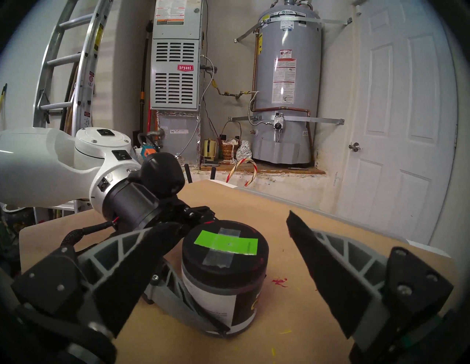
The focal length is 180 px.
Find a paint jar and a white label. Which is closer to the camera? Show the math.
Paint jar: pixel (224, 263), depth ≈ 12.0 cm
White label: pixel (178, 130), depth ≈ 149.2 cm
Depths: 12.0 < 149.2
Closer to the camera: paint jar
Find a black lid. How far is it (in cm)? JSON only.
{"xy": [245, 268], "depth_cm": 11.9}
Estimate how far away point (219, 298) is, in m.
0.116
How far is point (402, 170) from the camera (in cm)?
88.9
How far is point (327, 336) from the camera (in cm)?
13.5
